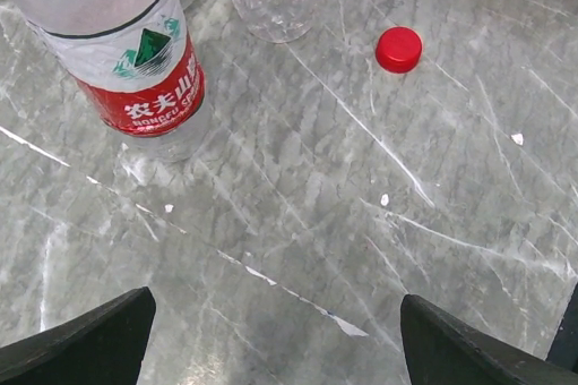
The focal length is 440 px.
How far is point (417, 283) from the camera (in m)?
0.28
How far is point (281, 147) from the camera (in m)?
0.30
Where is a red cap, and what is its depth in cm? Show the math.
Position in the image: (398, 52)
Endpoints: (388, 70), (409, 29)
Size in the image = sqrt((409 - 388)^2 + (70 - 29)^2) = 46 px
Real size ≈ 3.3 cm
Depth = focal length * real size / size in the image = 440 * 3.3 / 46 = 31.6 cm
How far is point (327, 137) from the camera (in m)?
0.30
